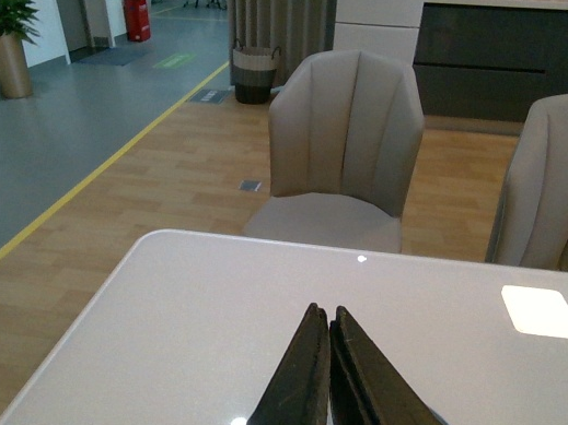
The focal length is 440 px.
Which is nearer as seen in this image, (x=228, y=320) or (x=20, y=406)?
(x=20, y=406)

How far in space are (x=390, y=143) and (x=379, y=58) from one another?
8.66 inches

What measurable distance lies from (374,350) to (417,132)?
1.086m

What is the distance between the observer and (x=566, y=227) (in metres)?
1.104

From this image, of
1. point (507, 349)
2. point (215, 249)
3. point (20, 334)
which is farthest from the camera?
point (20, 334)

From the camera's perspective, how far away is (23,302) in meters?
1.640

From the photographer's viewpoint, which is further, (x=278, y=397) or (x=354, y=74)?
(x=354, y=74)

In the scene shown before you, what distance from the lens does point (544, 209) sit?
3.535 ft

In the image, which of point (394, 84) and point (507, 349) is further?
point (394, 84)

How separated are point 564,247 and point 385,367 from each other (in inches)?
51.39

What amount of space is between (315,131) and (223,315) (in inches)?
29.75

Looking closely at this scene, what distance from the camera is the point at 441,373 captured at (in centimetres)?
51.7

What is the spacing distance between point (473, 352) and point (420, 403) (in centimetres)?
54.5

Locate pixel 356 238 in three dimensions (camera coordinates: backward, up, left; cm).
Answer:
(-122.8, -7.5, -20.4)

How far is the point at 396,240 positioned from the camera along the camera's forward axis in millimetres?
1225

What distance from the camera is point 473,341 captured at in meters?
0.563

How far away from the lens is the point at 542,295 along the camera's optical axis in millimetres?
646

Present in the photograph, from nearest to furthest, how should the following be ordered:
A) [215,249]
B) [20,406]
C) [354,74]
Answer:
[20,406]
[215,249]
[354,74]

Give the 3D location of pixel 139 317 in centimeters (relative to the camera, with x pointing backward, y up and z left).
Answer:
(-59.0, -14.3, 19.6)

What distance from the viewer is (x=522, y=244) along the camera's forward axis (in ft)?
3.570

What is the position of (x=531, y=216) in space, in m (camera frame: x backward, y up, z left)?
(-1.062, -0.011, -0.608)

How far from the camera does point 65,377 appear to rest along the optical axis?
502mm

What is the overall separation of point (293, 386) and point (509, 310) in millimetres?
640
